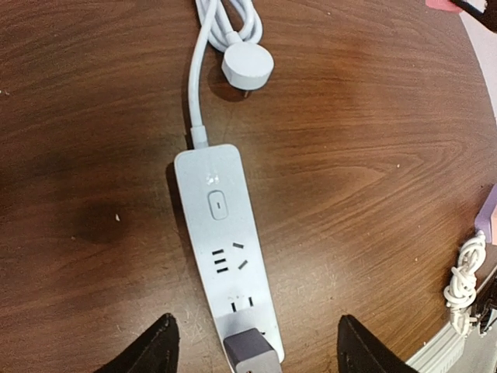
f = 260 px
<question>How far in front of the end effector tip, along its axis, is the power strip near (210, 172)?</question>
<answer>9.2 cm</answer>
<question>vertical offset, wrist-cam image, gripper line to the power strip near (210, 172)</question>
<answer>up: 3.1 cm</answer>
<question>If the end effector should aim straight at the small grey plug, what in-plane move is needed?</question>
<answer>left: 0.4 cm, down: 6.0 cm</answer>
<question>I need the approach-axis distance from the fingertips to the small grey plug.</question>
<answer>2.3 cm</answer>
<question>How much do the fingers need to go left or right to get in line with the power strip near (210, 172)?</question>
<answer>left: 3.1 cm</answer>
